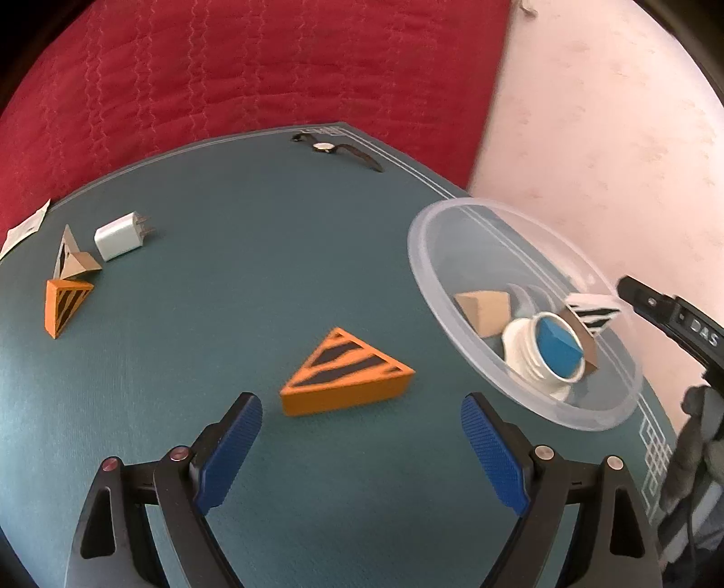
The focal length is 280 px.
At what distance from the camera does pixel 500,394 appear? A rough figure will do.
Estimated at 15 cm.
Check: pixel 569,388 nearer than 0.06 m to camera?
No.
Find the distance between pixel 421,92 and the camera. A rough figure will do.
Somewhere near 50 cm.
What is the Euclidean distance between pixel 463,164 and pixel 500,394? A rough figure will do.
83 cm
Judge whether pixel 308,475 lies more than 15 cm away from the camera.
No.
